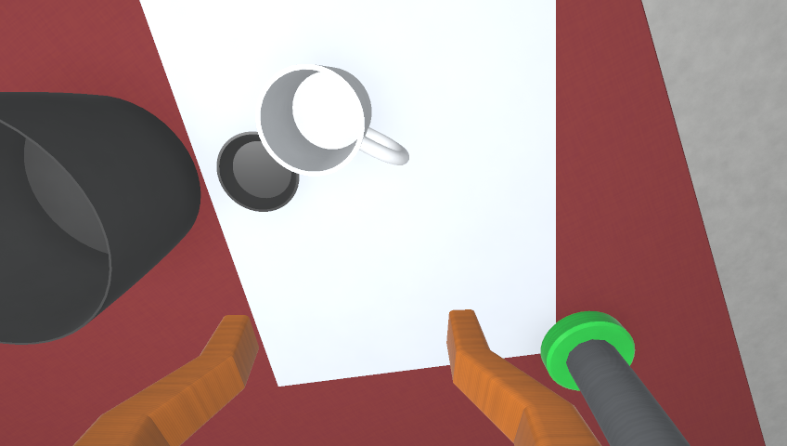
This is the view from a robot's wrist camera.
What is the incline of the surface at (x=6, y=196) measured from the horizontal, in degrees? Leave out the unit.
86

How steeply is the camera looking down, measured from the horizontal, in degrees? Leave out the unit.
68

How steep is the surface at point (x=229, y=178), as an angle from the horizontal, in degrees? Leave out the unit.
53

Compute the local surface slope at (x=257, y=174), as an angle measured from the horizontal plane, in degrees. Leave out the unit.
0

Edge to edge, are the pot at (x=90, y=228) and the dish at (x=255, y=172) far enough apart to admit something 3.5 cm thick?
No.

